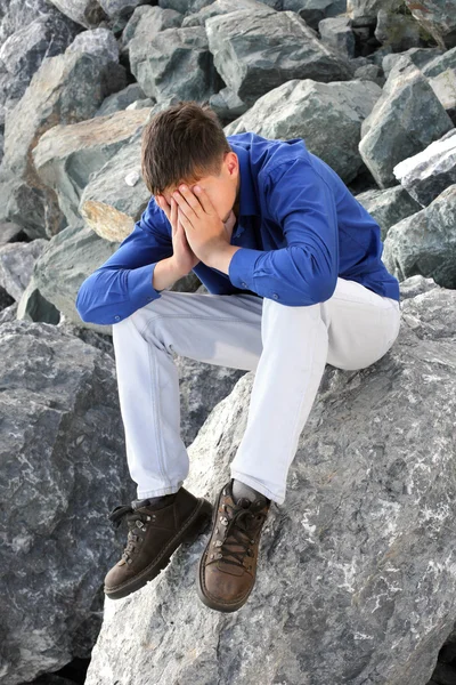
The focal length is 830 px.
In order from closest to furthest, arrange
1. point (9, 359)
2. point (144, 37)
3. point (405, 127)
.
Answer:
point (9, 359) → point (405, 127) → point (144, 37)

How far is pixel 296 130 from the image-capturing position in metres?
7.57

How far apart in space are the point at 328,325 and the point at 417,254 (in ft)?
9.15

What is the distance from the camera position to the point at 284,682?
317 cm

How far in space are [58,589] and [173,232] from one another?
239 cm

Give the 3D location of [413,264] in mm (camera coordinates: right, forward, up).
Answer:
(1313, 5855, 553)

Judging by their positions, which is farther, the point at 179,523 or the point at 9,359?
the point at 9,359

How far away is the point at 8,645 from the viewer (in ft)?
15.0

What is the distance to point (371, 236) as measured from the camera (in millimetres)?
3588

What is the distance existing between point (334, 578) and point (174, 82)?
353 inches

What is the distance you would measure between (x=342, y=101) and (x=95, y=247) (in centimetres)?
308

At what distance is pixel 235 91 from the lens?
9867mm

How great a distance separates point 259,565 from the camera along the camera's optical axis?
3230 millimetres

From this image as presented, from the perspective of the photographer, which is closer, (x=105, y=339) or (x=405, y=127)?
(x=405, y=127)

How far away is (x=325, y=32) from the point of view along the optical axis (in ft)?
34.7

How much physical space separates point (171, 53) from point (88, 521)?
7.89m

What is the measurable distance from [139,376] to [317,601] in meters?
1.12

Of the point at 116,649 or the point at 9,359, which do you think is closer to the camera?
the point at 116,649

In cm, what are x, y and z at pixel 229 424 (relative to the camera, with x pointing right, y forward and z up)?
(1, 389, -38)

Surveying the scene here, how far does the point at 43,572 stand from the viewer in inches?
184

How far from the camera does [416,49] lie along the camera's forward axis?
372 inches

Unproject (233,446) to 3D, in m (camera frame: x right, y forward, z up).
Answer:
(0.02, 3.73, -0.47)

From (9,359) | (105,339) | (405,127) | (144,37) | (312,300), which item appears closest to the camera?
(312,300)
